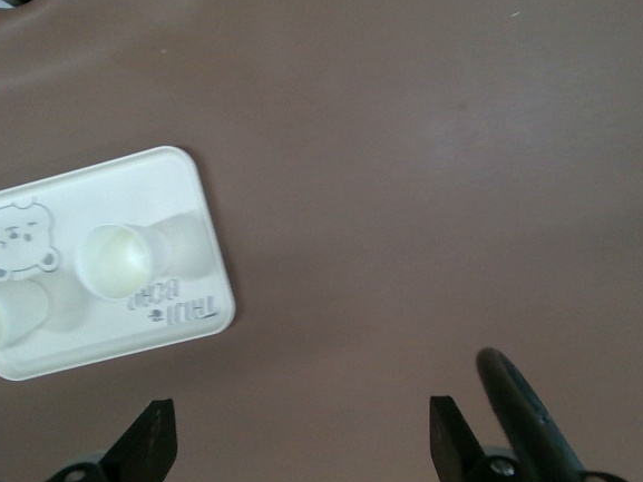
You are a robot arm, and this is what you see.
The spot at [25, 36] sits 0.49 meters from the camera.
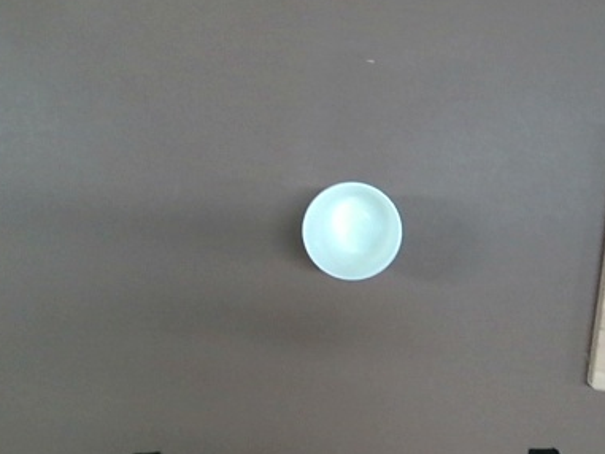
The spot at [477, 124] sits 0.53 meters from the camera.
